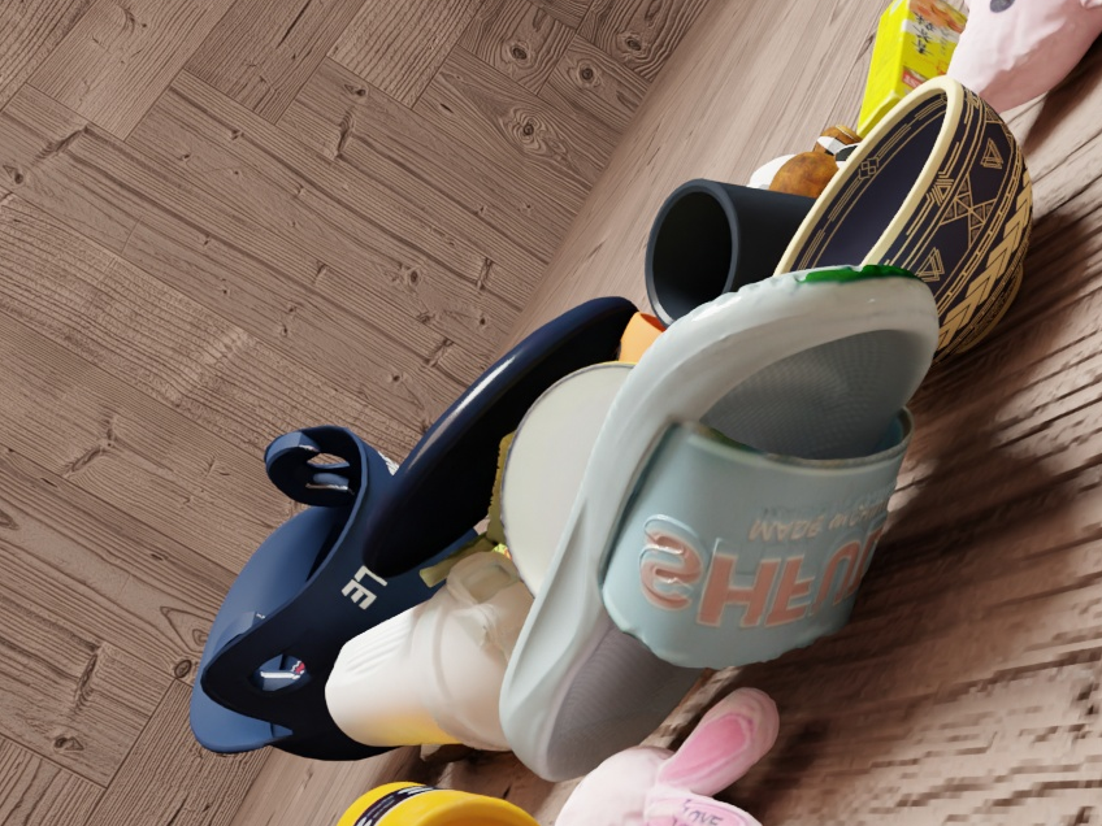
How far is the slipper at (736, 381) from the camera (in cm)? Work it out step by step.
Opposite edges: (889, 266), (512, 751)
Physical size across the line of sight: about 20.0 cm
Size in the image = sqrt((889 - 512)^2 + (751 - 266)^2) = 614 px
Focal length: about 1190 px
Depth = focal length * physical size / size in the image = 1190 * 20.0 / 614 = 38.8 cm
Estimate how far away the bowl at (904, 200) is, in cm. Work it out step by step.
Opposite edges: (947, 75), (832, 265)
Physical size across the line of sight: about 7.9 cm
Size in the image = sqrt((947 - 832)^2 + (265 - 75)^2) = 222 px
Depth = focal length * physical size / size in the image = 1190 * 7.9 / 222 = 42.3 cm
